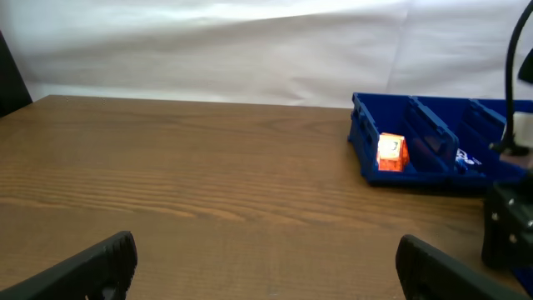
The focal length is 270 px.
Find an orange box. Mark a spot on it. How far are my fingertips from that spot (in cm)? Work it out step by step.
Where the fingertips would meet: at (261, 250), depth ≈ 9.6 cm
Orange box: at (393, 154), depth ≈ 37.2 cm
Forward = object depth − fingertip depth = 37.2 − 9.6 = 27.6 cm
Right of the fingertips ≈ 18.3 cm
Down from the fingertips ≈ -3.1 cm
Distance = √(forward² + right² + down²) = √(27.6² + 18.3² + (-3.1)²) = 33.3 cm
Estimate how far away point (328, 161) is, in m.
0.433
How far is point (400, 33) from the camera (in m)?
0.508
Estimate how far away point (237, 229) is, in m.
0.313
